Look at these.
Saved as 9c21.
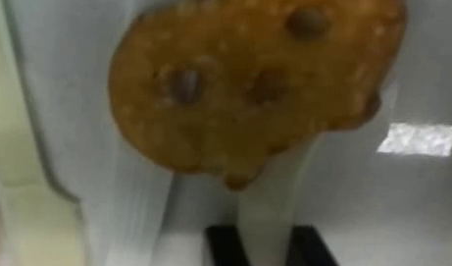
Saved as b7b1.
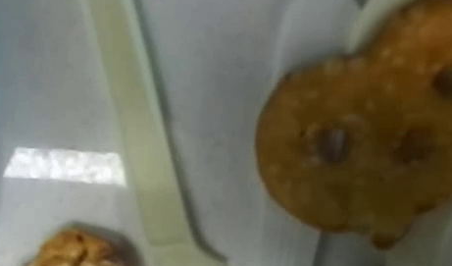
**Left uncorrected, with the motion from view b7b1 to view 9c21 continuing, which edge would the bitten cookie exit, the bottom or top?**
top

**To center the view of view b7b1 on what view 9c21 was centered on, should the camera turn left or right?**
right

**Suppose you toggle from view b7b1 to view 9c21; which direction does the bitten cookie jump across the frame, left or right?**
left

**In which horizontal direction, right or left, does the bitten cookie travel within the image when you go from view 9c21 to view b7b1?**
right

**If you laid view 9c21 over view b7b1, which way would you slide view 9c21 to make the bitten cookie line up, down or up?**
down

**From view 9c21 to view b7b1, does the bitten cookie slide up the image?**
no

